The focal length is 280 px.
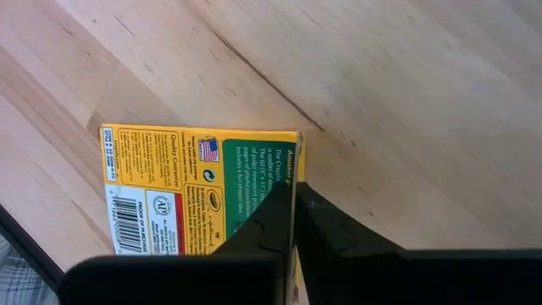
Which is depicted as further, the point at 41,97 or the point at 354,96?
the point at 41,97

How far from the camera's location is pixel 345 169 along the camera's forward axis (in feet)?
0.333

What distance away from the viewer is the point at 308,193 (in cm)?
9.5

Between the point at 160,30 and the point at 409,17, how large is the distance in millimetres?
93

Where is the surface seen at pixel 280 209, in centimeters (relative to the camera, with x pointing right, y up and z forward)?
(0.3, -1.7, 8.1)

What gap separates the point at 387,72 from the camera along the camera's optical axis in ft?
0.297

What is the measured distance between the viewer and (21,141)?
0.506 feet

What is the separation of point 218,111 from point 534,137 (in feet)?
0.348

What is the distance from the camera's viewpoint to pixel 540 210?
0.280 ft

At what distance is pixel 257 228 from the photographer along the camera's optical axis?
0.070 m

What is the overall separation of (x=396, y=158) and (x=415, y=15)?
0.046m

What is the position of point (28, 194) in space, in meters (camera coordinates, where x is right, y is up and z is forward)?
(-0.144, -0.026, 0.162)

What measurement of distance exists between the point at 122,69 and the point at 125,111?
0.73 inches

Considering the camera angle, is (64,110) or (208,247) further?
(64,110)

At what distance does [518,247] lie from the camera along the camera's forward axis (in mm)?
89

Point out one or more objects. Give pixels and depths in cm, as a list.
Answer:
- yellow-and-green crayon box (195,186): 11.2 cm

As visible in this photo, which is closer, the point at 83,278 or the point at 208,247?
the point at 83,278

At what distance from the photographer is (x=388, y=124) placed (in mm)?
94
